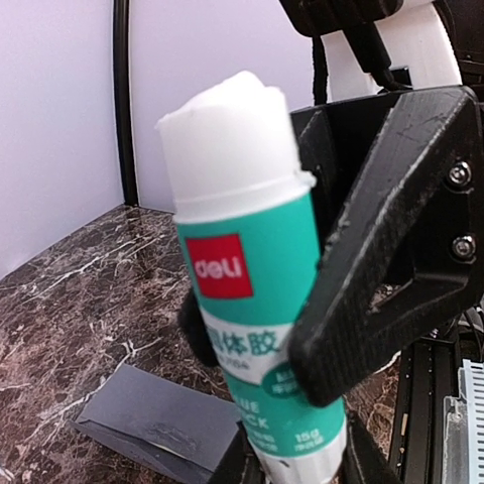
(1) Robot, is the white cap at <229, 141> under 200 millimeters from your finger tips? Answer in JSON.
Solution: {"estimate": true}
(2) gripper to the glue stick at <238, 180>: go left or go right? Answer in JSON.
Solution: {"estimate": "left"}
